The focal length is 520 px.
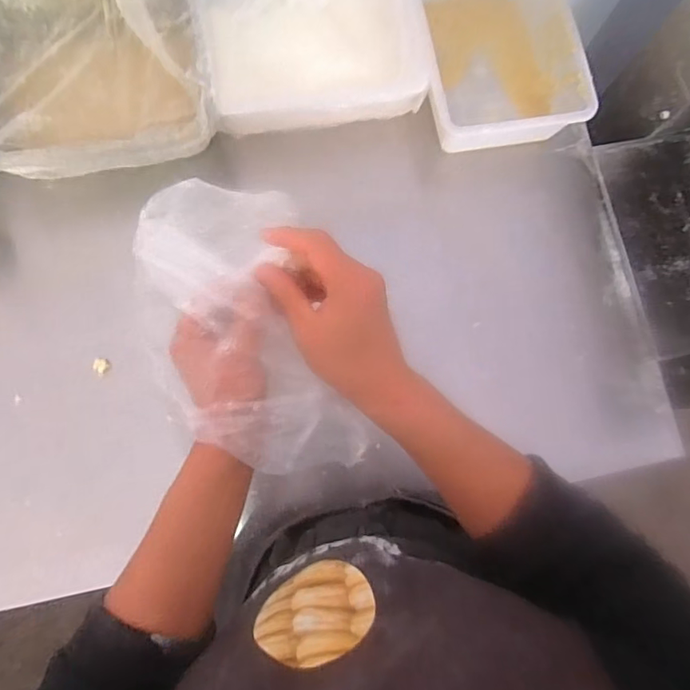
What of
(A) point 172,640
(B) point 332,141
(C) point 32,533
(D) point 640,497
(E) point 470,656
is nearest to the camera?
(E) point 470,656

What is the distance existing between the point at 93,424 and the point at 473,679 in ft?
2.08

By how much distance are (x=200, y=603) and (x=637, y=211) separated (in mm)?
823

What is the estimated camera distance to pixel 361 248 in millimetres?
766

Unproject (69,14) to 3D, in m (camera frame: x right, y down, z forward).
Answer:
(-0.374, -0.451, 0.700)

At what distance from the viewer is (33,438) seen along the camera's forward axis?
0.72m

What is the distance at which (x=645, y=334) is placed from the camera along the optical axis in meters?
0.78

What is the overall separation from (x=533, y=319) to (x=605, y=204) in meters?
0.23

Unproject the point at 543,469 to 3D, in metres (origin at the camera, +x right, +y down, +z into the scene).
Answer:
(0.161, 0.099, 0.418)

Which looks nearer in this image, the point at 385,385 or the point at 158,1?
the point at 385,385

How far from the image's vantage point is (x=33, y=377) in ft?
2.43

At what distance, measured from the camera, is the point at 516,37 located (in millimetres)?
775

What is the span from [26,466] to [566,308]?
797mm

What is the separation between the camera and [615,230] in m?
0.80

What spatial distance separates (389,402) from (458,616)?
151mm

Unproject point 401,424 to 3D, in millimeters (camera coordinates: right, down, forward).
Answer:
(45, 61, 403)

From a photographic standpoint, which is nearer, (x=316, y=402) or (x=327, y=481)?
(x=316, y=402)

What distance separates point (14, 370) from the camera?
743mm

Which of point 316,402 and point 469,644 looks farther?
point 316,402

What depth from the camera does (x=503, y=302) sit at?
2.507ft

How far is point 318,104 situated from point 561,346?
1.694ft

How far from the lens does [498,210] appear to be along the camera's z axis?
0.78 m

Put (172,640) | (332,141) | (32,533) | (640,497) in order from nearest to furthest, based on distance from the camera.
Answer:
(172,640)
(32,533)
(332,141)
(640,497)
